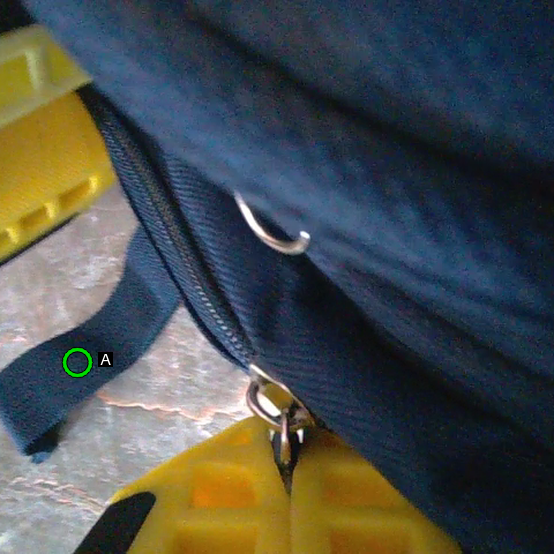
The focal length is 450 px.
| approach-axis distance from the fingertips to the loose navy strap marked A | 51 mm. |
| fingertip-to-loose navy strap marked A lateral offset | Left: 72 mm. |
